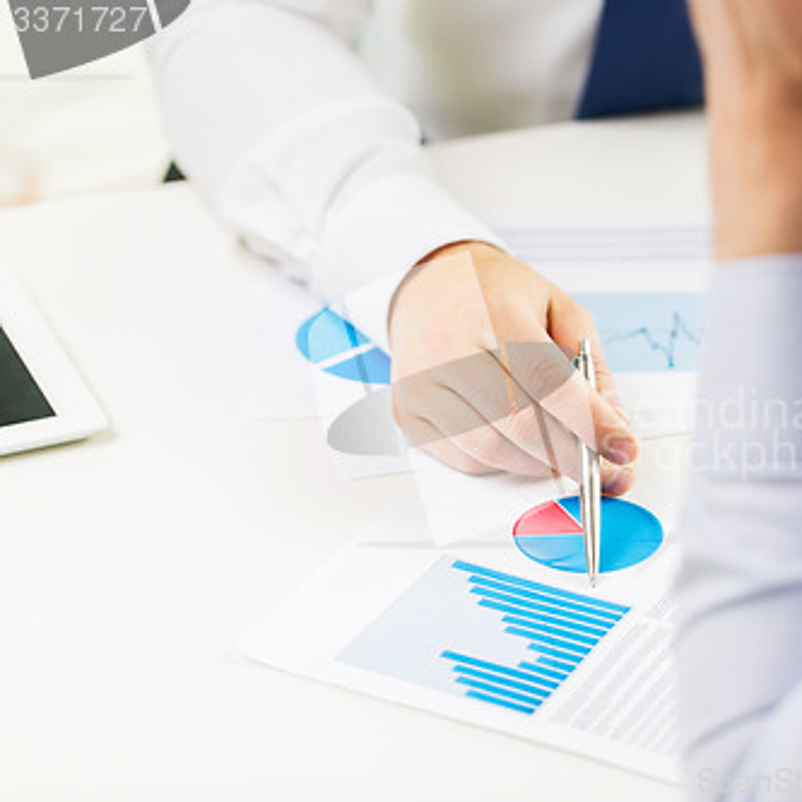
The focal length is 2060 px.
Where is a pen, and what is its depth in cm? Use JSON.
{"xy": [591, 478], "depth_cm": 97.6}
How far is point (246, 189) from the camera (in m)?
1.263
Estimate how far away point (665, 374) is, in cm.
110.9
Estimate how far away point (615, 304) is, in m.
1.182
